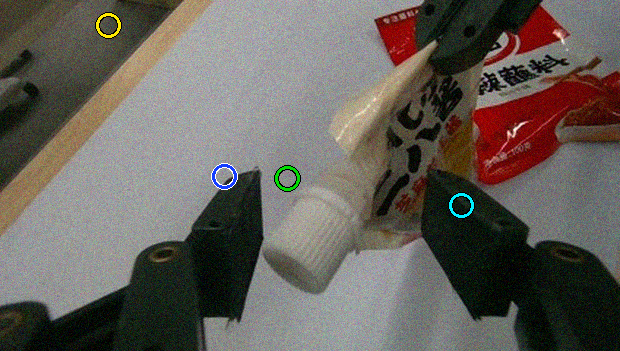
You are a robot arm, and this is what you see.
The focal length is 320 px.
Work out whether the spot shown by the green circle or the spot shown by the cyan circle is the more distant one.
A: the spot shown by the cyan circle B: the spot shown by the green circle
B
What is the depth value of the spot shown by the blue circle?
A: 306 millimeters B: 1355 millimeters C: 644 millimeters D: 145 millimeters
A
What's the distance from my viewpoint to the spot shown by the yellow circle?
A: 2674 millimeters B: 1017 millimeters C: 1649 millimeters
C
